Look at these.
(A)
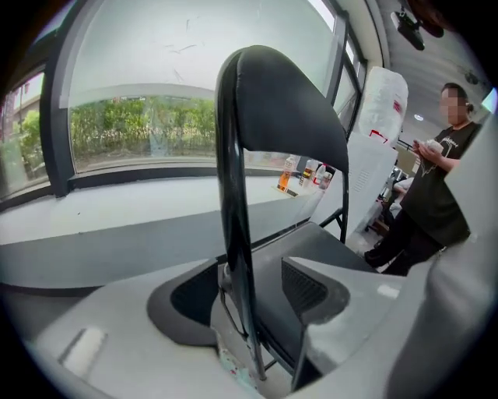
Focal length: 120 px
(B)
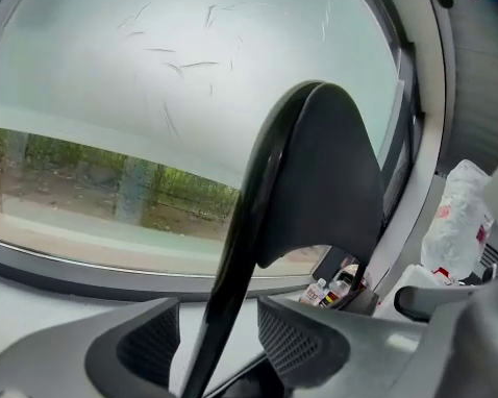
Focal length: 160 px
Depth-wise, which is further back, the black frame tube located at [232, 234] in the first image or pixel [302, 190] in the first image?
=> Pixel [302, 190] in the first image, it's more distant.
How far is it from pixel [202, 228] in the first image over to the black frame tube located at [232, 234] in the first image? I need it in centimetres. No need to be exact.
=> Approximately 32 centimeters.
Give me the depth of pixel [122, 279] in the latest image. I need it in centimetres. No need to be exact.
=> About 29 centimeters from the camera.
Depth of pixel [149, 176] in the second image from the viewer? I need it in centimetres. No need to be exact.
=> Looks like 32 centimeters.
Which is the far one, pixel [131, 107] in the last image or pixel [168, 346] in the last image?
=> Pixel [131, 107] in the last image, by depth.
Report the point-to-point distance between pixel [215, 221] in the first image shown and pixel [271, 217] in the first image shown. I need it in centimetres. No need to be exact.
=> ~32 centimeters
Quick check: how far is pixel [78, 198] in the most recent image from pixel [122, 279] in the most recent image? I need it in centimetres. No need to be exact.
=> About 24 centimeters apart.
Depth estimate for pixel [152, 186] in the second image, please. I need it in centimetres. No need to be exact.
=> That's 33 centimeters.
